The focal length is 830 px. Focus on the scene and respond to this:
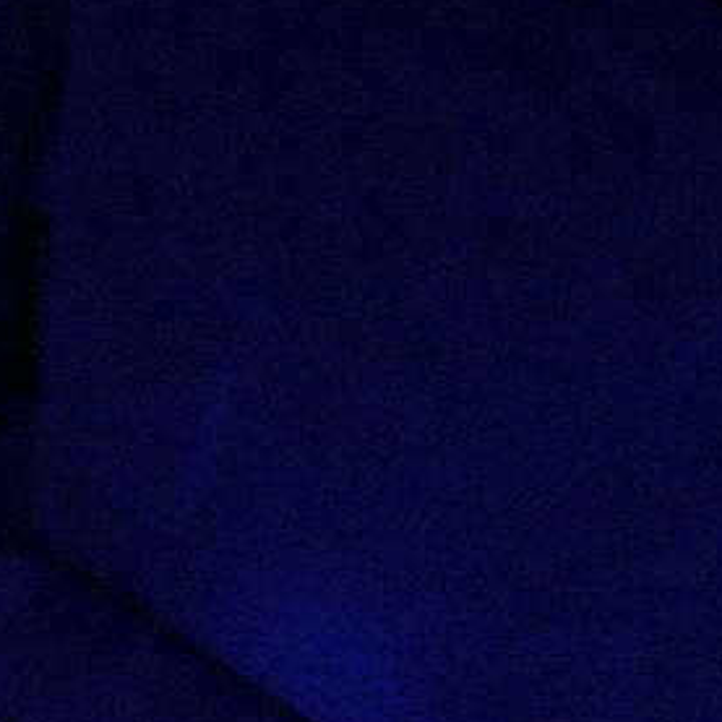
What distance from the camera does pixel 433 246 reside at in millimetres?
1004

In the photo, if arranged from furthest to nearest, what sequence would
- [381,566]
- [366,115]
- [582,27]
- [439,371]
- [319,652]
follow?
1. [319,652]
2. [381,566]
3. [439,371]
4. [366,115]
5. [582,27]

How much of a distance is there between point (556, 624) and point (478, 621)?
0.16 meters

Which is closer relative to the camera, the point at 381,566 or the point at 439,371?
the point at 439,371

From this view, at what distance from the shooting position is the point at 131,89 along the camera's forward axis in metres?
1.09

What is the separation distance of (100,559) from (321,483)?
83cm

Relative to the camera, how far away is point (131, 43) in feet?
3.43

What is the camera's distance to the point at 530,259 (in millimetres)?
949

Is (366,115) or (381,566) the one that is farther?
(381,566)

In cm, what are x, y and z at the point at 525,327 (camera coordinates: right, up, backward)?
(20, 4, -101)

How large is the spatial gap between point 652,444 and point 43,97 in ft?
9.07

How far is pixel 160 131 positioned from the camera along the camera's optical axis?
1105 mm

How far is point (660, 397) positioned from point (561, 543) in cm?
33

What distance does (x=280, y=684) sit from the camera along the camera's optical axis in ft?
6.43

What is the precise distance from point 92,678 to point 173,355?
122 centimetres

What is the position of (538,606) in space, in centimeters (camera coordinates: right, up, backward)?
(30, -41, -132)

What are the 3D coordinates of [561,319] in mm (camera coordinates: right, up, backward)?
(241, 45, -975)

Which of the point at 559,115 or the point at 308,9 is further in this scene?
the point at 308,9

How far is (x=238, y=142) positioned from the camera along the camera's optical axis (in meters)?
1.05

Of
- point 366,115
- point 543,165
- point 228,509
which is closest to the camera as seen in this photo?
point 543,165

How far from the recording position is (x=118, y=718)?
217 cm

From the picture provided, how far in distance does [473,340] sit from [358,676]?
1.01 metres

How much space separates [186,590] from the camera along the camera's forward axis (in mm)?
1872
